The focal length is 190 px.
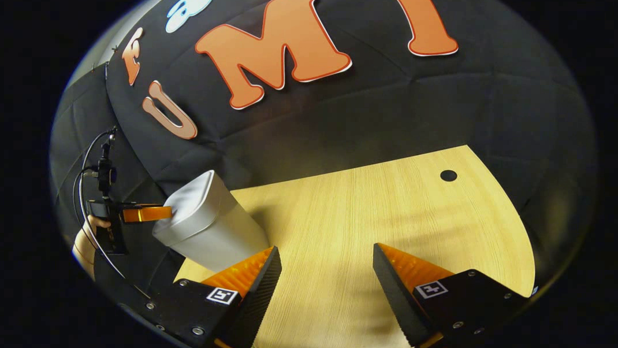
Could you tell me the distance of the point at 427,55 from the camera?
286 mm

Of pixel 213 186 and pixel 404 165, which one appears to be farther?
pixel 404 165

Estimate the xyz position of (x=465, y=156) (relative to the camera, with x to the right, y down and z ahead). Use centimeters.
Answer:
(47.4, -5.7, 41.6)

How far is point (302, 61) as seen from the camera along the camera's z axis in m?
0.35

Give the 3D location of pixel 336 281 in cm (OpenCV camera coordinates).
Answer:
(5.1, 24.3, 31.1)

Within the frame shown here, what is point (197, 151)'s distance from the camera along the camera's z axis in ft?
1.92

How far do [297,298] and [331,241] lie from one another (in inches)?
6.66

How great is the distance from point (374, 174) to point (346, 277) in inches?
13.21

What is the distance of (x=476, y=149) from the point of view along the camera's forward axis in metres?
0.43

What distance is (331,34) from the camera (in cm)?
29.6

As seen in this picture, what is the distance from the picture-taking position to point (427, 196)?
15.13 inches

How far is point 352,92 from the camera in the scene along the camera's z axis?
39.6 cm

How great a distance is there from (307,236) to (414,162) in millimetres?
391

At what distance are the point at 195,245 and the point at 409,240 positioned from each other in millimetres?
447

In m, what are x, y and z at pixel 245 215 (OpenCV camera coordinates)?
(-0.155, 0.114, 0.422)

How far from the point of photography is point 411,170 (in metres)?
0.47

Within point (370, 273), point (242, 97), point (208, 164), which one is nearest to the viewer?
point (370, 273)

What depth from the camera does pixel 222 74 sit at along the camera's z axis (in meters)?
0.37

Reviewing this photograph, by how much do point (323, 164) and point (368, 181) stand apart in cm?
14.9

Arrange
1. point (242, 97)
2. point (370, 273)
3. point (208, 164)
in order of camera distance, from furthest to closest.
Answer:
point (208, 164) → point (242, 97) → point (370, 273)

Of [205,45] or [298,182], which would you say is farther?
[298,182]

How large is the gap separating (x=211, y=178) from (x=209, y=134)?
24.9cm

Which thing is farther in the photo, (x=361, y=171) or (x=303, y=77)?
(x=361, y=171)
